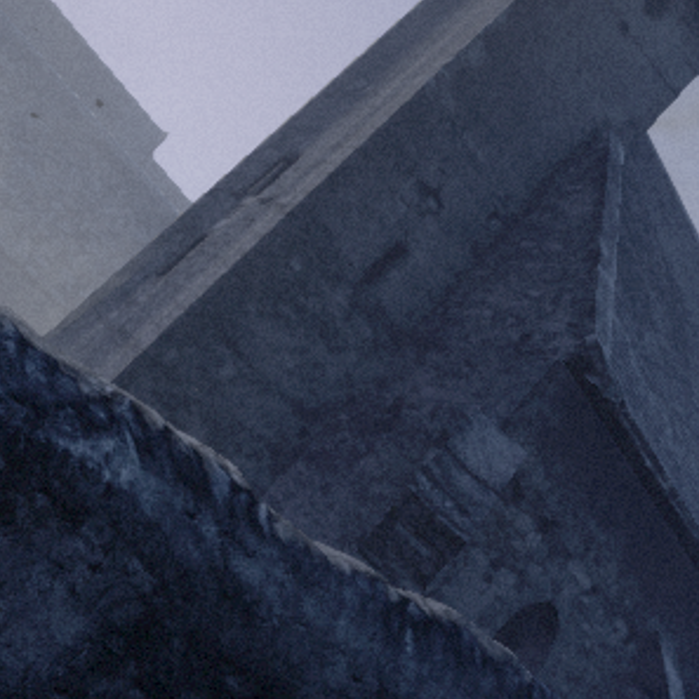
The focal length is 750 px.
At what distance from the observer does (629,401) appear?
8.81 metres

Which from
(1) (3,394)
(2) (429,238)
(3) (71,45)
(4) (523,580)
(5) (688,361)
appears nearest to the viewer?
(1) (3,394)

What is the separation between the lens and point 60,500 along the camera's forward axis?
2.19 meters

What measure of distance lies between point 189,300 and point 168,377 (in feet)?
2.99

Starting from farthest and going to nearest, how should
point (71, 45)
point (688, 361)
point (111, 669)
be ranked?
point (71, 45) → point (688, 361) → point (111, 669)

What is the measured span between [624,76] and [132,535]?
35.6 feet

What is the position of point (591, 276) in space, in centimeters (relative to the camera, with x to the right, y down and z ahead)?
(284, -90, 871)

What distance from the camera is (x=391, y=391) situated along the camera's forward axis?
9480 mm

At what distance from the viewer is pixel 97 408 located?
7.68ft

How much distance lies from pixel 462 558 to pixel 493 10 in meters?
7.04

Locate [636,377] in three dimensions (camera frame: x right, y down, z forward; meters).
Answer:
(3.60, 0.30, 9.47)

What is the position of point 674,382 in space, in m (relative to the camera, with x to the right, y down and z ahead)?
(4.65, 0.41, 10.84)

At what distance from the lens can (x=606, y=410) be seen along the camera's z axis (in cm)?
797

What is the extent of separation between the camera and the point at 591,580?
30.3 ft

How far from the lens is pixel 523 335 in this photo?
871cm

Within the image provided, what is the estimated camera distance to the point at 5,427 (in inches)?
83.3

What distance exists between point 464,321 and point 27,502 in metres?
7.88

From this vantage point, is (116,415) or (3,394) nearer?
(3,394)

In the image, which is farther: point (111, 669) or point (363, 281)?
point (363, 281)

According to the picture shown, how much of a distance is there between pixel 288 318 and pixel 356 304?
0.95 metres

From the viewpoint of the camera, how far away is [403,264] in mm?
9770

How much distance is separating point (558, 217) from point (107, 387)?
28.2 ft
